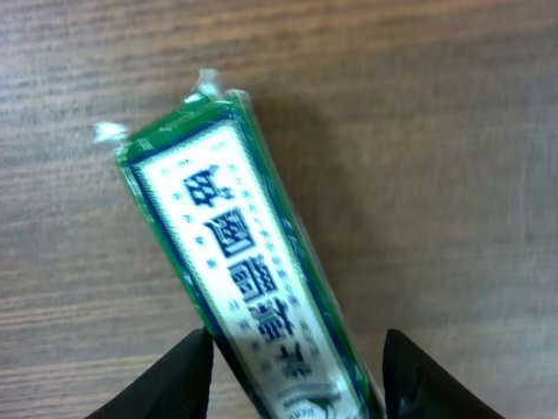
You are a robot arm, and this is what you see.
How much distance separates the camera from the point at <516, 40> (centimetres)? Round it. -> 10
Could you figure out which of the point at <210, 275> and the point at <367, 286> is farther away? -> point at <367, 286>
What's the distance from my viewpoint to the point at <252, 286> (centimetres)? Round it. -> 8
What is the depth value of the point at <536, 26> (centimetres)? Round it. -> 9
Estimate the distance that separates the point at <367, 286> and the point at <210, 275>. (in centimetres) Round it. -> 5
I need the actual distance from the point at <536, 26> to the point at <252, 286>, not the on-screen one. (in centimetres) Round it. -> 10
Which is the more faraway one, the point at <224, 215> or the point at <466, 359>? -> point at <466, 359>
